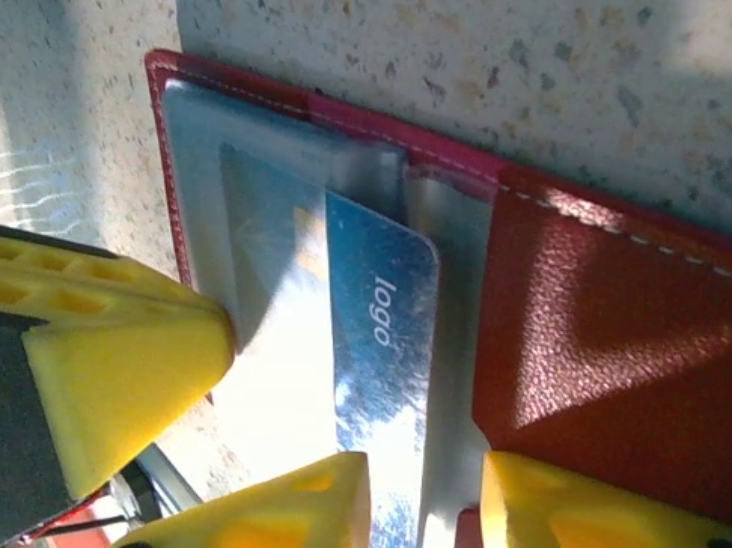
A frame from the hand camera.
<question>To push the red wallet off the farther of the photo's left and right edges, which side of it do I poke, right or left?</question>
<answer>right</answer>
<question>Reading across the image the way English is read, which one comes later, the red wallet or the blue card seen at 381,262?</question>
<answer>the red wallet</answer>
